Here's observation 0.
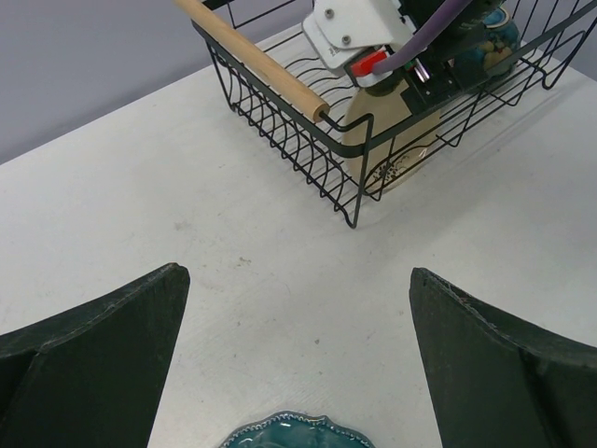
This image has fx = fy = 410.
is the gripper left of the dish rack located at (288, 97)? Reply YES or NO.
NO

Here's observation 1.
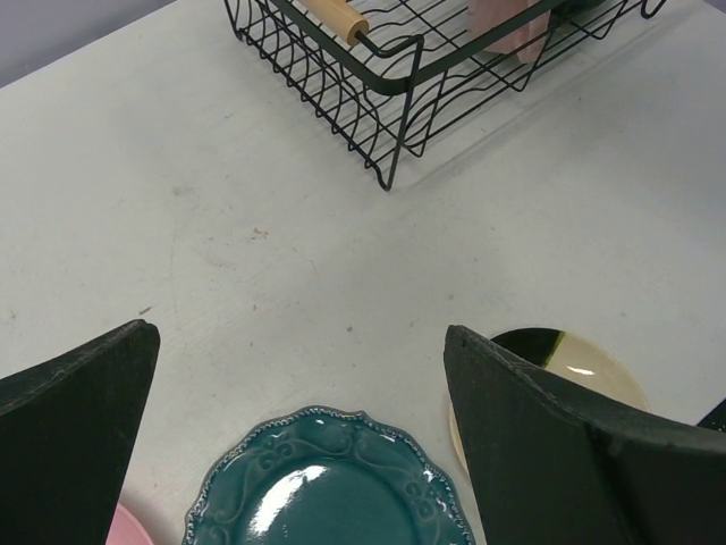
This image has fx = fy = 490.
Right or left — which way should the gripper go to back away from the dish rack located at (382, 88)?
left

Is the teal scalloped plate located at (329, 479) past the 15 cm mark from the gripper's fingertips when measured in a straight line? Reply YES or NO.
YES

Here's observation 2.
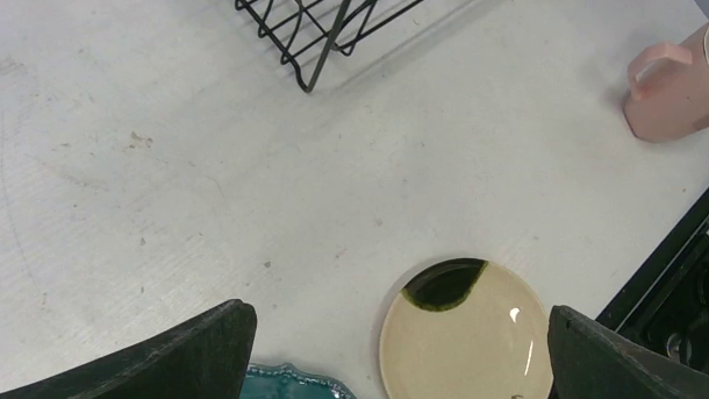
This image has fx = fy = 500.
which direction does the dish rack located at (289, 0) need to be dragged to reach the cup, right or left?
right

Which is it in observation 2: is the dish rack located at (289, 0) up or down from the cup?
up

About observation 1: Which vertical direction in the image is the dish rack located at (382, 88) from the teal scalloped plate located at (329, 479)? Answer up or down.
up

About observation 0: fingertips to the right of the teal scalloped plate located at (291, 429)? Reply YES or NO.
YES

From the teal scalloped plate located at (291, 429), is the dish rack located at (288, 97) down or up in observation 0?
up

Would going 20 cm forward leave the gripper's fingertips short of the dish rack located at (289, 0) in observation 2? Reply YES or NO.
YES

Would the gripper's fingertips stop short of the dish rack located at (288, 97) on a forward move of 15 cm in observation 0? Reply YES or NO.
YES

